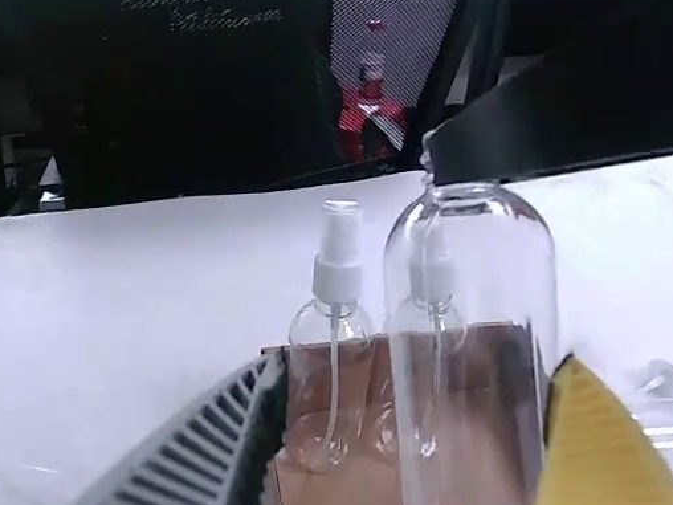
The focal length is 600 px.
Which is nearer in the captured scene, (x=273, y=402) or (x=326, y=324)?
(x=273, y=402)

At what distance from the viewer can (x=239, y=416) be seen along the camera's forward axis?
0.102 meters

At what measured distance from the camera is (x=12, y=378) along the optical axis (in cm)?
36.4

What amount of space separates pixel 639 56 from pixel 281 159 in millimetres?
627

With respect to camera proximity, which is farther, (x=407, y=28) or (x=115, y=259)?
(x=407, y=28)

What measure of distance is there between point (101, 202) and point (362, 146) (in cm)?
31.4

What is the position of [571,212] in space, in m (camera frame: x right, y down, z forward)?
(0.225, -0.038, 0.573)

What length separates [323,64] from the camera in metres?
0.624

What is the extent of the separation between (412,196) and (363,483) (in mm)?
318

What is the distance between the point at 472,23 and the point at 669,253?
0.980 ft

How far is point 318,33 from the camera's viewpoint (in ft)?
1.944

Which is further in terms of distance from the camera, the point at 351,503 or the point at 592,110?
the point at 351,503

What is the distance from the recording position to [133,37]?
55.4 cm

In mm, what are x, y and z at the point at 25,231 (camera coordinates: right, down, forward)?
(-256, -18, 493)

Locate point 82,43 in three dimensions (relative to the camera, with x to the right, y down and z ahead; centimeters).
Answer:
(-23.5, -19.4, 54.9)

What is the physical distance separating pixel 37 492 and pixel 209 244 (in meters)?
0.233

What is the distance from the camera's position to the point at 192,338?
40.1 centimetres

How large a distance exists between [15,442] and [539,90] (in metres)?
0.333

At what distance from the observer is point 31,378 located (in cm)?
36.5

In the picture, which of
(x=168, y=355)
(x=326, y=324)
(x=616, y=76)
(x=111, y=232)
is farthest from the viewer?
(x=111, y=232)

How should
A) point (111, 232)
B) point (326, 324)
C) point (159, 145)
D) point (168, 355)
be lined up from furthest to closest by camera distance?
point (159, 145) → point (111, 232) → point (168, 355) → point (326, 324)

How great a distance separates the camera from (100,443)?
330 millimetres

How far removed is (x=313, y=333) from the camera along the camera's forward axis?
27.8 centimetres
